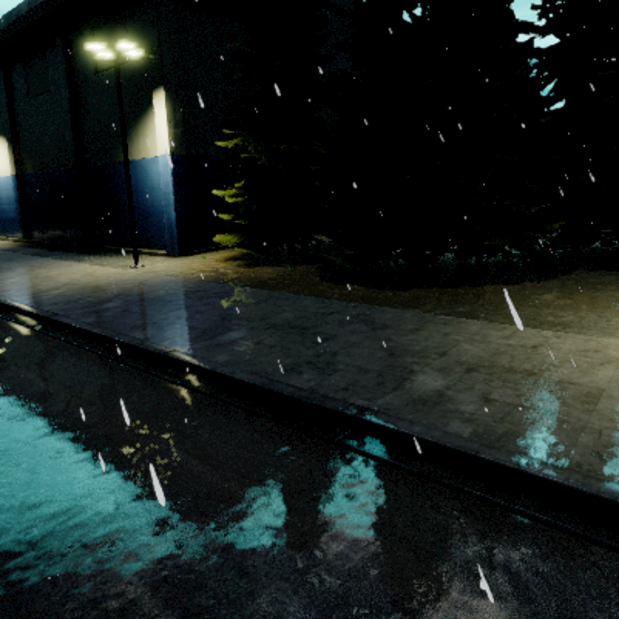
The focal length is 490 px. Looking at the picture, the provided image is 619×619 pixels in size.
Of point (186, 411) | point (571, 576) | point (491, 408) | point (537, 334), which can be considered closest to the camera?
point (571, 576)

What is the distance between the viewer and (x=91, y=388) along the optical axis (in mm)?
9728

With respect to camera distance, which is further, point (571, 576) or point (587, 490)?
point (587, 490)

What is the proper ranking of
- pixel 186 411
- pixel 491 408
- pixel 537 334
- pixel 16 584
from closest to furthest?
pixel 16 584
pixel 491 408
pixel 186 411
pixel 537 334

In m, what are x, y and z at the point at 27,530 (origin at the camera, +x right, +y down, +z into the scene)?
(-3.15, 2.41, 5.95)

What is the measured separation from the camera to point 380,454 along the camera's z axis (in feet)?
22.4

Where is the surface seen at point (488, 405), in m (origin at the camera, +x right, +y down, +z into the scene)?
(2.63, 1.35, 7.53)

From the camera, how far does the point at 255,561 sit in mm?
5297

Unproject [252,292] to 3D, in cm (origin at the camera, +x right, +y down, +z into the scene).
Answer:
(-179, -61, 1566)

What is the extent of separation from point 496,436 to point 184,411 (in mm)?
4862

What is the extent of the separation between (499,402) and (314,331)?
479 cm

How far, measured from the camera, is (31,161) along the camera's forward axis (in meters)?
35.2

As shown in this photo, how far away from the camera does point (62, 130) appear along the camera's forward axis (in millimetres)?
31236

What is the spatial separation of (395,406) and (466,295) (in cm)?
766

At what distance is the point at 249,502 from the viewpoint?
20.3 feet

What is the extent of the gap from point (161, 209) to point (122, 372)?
1736cm

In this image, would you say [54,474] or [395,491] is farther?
[54,474]

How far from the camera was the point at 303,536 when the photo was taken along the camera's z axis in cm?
558

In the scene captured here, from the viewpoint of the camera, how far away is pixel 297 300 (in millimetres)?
14345

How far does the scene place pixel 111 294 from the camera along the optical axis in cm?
1666

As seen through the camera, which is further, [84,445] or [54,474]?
[84,445]

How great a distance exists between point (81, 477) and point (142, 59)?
23.6m

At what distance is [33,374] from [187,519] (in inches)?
256
